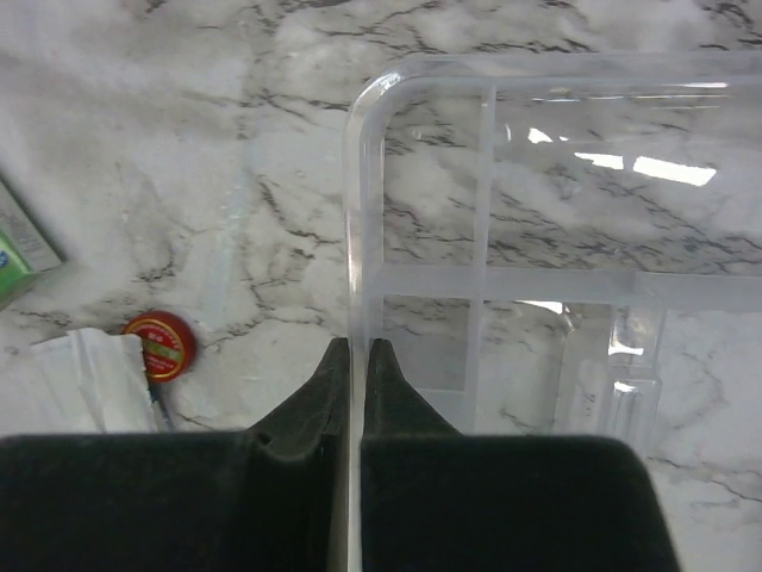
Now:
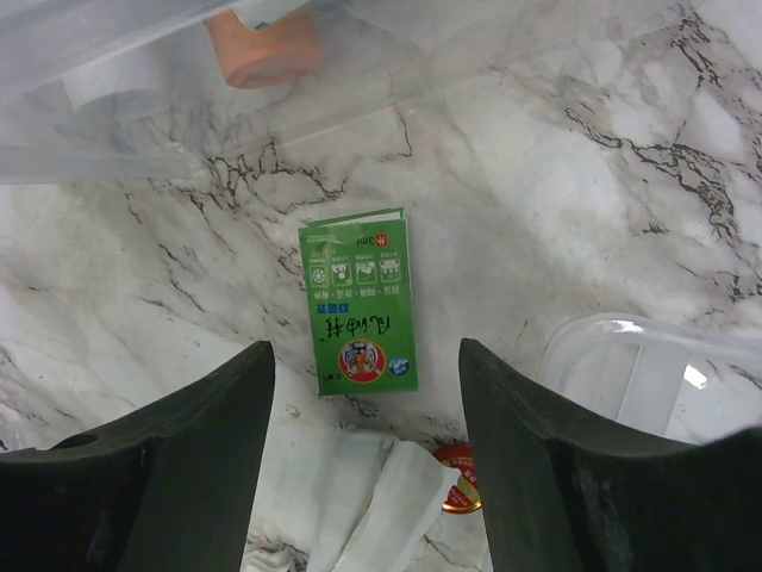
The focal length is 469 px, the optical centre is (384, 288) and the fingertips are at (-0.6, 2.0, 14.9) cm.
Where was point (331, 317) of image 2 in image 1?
out of view
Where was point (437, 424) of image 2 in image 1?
[119, 304]
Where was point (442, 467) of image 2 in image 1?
[114, 339]
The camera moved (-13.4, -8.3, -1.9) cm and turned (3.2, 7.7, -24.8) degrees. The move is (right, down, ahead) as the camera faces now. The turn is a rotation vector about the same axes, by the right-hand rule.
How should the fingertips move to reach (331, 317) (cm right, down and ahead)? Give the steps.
Same point in image 1: out of view, so can't triangulate
Estimated depth ≈ 14.9 cm
Right of the camera = (x - centre x) × depth / focal length = (331 - 384) × 14.9 / 469 = -1.7 cm
Down from the camera = (y - centre y) × depth / focal length = (317 - 288) × 14.9 / 469 = 0.9 cm
Offset = (right, down, depth) - fingertips = (-1.7, 0.9, 14.9) - (-0.6, 2.0, 14.9) = (-1.1, -1.1, 0.0) cm
Between the fingers? maybe
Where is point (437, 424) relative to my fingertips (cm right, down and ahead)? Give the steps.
Same point in image 1: (119, 304)
Lens distortion: small
Without the rotation = (119, 304) rotated by (-3.2, -7.7, 24.8) degrees = (46, 195)
Parallax in x = 46 - 437 = -391 px
Pixels from centre = 46 - 384 = -338 px
Depth = (focal length × move right - pixels from centre × move ahead) / parallax = (469 × (-13.4) - (-338) × (-1.9)) / (-391) = (-6284.6 - 642.2) / (-391) = -6926.8 / (-391) = 17.7 cm
Right of the camera = (x - centre x) × depth / focal length = (437 - 384) × 17.7 / 469 = 2.0 cm
Down from the camera = (y - centre y) × depth / focal length = (424 - 288) × 17.7 / 469 = 5.1 cm
Offset = (right, down, depth) - fingertips = (2.0, 5.1, 17.7) - (-0.6, 2.0, 14.9) = (2.6, 3.1, 2.8) cm
Between the fingers? no
